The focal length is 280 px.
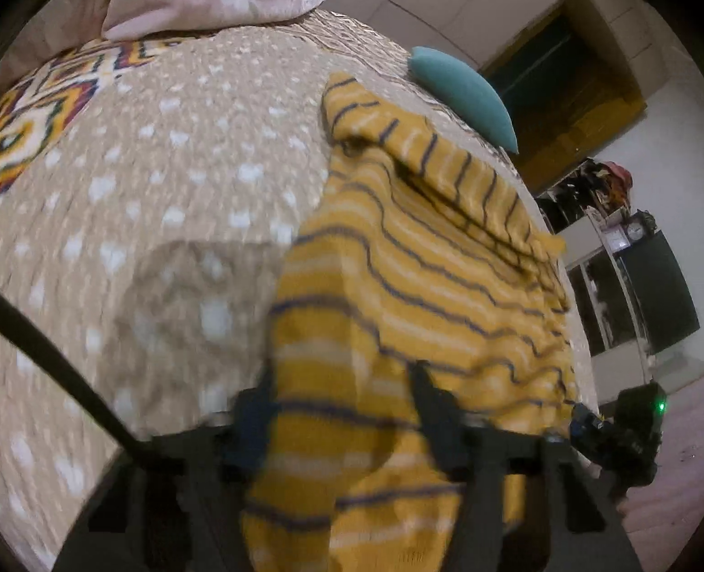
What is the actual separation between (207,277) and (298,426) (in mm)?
78

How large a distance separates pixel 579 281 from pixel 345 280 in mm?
2008

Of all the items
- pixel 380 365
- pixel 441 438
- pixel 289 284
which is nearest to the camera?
pixel 441 438

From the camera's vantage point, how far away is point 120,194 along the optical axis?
104mm

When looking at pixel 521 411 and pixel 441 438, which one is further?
pixel 521 411

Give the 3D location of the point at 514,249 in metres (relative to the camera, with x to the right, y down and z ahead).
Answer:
(0.187, -0.042, 0.280)

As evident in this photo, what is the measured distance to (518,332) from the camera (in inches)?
8.28

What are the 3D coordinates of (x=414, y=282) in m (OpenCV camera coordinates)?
(0.043, -0.003, 0.188)

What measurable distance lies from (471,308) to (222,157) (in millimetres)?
211

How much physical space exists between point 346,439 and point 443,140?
10.60 inches

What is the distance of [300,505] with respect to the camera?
69mm

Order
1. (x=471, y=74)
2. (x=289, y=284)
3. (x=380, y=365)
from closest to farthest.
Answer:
(x=289, y=284) < (x=380, y=365) < (x=471, y=74)

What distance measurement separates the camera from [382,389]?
13.7 centimetres

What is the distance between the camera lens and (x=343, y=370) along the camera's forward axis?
0.099 meters

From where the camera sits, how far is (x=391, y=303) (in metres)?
0.167

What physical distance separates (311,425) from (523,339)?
203mm

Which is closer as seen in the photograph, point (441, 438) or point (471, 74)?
point (441, 438)

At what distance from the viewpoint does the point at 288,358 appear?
0.097m

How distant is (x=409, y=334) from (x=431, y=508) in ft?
0.333

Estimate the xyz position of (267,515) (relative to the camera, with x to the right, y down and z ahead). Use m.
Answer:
(-0.028, 0.076, 0.066)

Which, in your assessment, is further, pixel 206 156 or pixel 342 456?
pixel 206 156

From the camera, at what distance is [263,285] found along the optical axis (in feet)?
0.433

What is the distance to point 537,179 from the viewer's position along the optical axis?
7.105ft
